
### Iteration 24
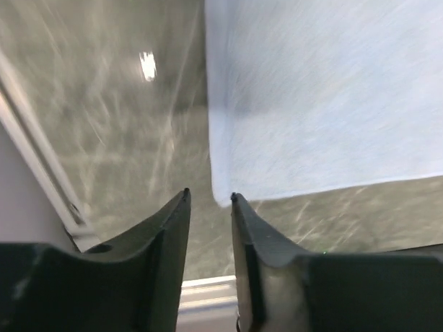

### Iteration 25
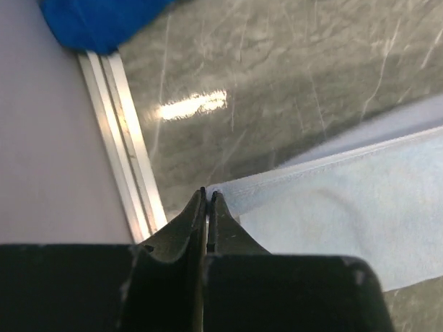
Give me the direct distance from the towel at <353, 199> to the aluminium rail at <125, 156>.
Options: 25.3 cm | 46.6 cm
25.3 cm
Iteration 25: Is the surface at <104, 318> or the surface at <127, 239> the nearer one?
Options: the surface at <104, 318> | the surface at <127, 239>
the surface at <104, 318>
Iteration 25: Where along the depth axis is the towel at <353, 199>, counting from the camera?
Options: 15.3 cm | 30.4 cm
30.4 cm
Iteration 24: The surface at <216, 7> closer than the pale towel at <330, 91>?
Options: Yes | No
Yes
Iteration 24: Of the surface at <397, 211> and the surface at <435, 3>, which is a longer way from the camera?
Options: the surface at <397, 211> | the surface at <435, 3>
the surface at <397, 211>
